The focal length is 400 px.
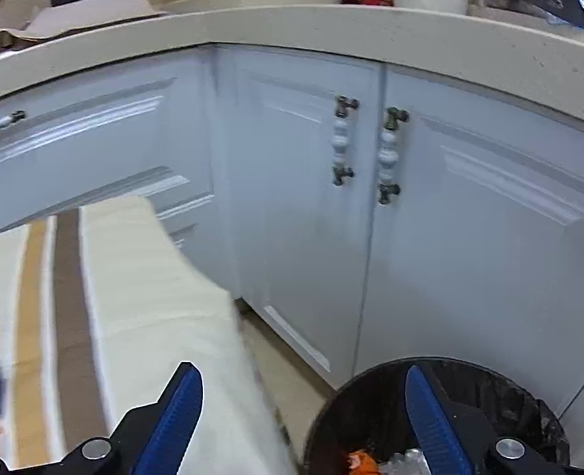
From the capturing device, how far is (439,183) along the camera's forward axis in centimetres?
41.8

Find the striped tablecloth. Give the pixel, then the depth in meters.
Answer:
(149, 319), 0.240 meters

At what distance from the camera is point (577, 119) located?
26.0 centimetres

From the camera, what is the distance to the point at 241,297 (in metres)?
1.030

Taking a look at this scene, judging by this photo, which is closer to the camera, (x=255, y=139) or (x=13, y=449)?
(x=13, y=449)

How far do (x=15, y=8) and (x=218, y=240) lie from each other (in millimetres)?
898

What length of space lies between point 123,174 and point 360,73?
1.526 ft

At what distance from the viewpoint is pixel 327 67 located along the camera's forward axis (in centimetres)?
48.5

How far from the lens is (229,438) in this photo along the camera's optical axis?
0.559ft

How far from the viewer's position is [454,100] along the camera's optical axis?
1.194ft

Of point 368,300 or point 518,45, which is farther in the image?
point 368,300

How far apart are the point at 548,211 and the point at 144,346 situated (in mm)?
355

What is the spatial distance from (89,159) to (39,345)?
494mm

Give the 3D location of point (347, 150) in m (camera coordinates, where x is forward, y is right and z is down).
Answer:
(0.511, 0.072, -0.114)

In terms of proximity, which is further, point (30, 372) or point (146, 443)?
point (30, 372)

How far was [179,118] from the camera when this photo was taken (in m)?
0.712

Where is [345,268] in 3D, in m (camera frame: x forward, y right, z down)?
(0.616, 0.082, 0.048)

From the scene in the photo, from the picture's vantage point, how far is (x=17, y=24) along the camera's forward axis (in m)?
0.799

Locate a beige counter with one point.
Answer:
[304,27]
